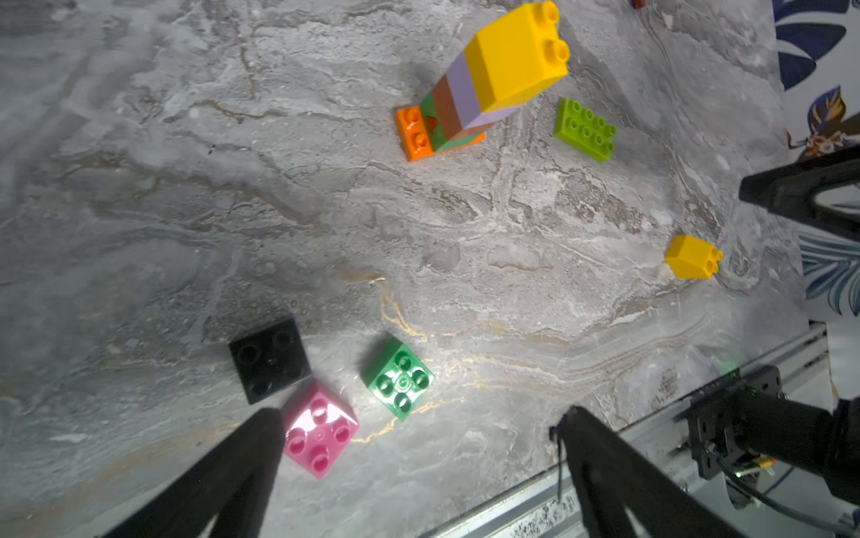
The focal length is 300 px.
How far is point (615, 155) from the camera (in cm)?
29.7
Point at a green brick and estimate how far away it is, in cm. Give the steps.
Pixel: (583, 129)
Opposite edges: (575, 147), (594, 114)
Size in the image = √((594 - 575)² + (147 - 114)²) = 38 px
Physical size ≈ 3.4 cm
Depth = focal length · physical size / size in the image = 300 · 3.4 / 38 = 26.8 cm
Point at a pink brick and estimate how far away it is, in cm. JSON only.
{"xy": [320, 423], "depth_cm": 16.1}
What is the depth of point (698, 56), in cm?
37.3
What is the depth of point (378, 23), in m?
0.20
